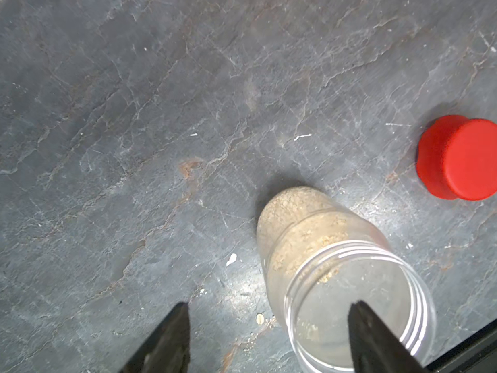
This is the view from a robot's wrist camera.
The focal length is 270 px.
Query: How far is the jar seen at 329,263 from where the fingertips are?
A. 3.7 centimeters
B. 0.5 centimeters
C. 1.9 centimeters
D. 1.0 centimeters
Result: A.
